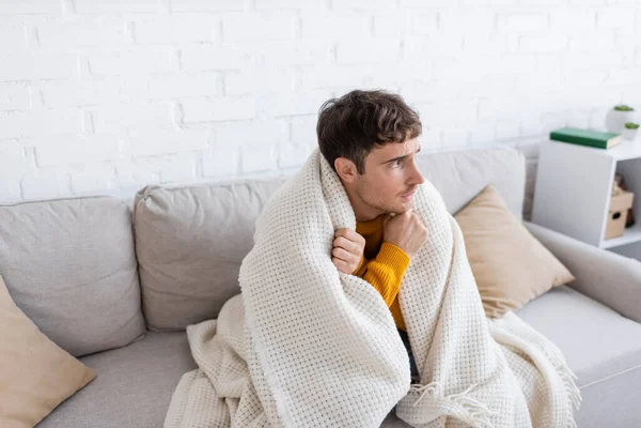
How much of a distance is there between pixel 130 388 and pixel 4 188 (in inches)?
27.7

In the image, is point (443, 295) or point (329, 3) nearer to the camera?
point (443, 295)

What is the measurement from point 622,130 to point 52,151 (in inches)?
83.7

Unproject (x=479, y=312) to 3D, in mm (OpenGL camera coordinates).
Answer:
(397, -247, -1581)

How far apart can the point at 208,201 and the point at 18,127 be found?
1.85ft

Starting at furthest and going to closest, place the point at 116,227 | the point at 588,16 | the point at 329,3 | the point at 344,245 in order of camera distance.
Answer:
1. the point at 588,16
2. the point at 329,3
3. the point at 116,227
4. the point at 344,245

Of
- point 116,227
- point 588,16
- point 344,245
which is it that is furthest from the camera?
point 588,16

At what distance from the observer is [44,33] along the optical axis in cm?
173

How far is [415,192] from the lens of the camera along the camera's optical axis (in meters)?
1.50

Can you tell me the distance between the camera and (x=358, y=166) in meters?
1.43

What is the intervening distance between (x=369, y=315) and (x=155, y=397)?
1.85 feet

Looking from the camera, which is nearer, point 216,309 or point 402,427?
point 402,427

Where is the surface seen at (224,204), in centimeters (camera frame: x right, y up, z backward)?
(-28, 3, -184)

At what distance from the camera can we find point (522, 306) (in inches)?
77.4

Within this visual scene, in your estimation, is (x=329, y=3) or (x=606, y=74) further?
(x=606, y=74)

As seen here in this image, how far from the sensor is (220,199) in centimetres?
185

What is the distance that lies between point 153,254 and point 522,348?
1.04 metres

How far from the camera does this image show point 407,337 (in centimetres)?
158

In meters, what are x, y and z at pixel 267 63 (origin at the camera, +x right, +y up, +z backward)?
(-0.17, 0.49, -2.05)

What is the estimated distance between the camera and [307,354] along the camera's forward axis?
139cm

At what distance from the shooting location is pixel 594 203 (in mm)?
2391

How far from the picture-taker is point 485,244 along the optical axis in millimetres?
2020

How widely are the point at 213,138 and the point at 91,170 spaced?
387mm
